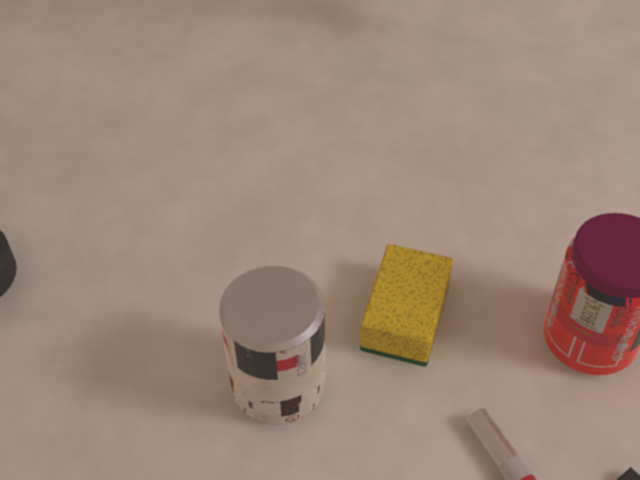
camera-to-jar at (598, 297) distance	668 millimetres
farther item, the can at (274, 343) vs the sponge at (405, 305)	the sponge
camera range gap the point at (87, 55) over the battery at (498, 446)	312 millimetres
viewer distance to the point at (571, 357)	731 millimetres
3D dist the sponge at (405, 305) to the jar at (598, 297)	149 millimetres
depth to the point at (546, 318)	753 millimetres
